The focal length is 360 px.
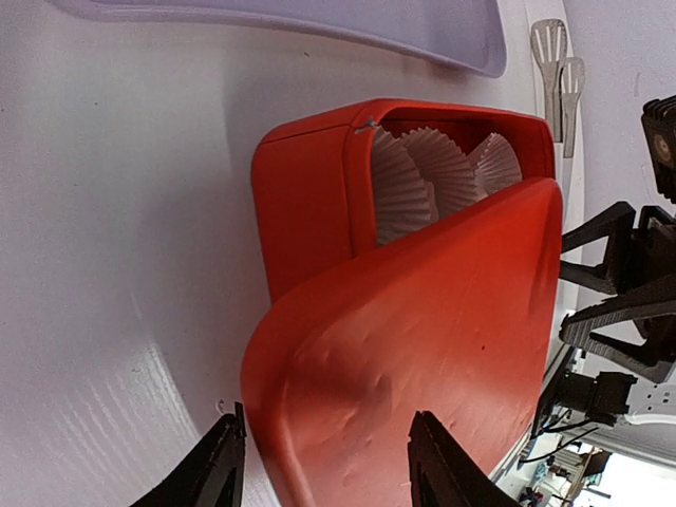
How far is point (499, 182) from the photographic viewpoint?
21.3cm

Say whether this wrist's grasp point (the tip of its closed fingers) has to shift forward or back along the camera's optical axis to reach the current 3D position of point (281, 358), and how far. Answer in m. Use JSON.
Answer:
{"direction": "back", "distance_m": 0.017}

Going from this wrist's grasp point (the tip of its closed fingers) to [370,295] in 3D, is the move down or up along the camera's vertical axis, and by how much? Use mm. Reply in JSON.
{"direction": "up", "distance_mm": 41}

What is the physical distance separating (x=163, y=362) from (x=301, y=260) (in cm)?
6.5

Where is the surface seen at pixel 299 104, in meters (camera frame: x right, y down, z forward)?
(-0.012, -0.060, 0.144)

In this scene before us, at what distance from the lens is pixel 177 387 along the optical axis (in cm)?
12.5

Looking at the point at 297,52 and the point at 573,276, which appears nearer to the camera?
the point at 297,52

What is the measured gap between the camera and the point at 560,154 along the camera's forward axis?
0.319 metres

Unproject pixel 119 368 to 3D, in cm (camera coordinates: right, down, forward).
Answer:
(-7.4, 4.3, 10.9)

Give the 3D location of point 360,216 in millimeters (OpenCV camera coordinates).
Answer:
(9, -9, 101)

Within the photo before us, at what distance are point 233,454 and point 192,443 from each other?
64 millimetres

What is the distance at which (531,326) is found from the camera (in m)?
0.169

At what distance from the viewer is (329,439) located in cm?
8.6

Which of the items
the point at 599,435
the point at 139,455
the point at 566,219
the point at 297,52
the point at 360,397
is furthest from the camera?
the point at 599,435

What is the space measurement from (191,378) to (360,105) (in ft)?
0.381

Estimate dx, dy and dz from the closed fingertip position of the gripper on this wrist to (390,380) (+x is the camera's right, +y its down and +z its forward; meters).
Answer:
(0.018, -0.015, 0.004)

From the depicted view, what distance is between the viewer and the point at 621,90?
43.2 centimetres

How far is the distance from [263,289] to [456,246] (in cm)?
7.8

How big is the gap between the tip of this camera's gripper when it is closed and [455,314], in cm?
5.6

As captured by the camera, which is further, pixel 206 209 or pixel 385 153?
pixel 385 153

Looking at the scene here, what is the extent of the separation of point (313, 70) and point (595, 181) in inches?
23.84

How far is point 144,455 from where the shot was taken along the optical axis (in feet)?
0.381

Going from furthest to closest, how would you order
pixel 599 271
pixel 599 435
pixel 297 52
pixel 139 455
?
pixel 599 435, pixel 599 271, pixel 297 52, pixel 139 455

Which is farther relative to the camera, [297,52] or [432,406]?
[297,52]

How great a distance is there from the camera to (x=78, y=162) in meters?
0.094

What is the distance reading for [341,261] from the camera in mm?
109

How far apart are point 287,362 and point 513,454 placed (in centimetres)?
51.8
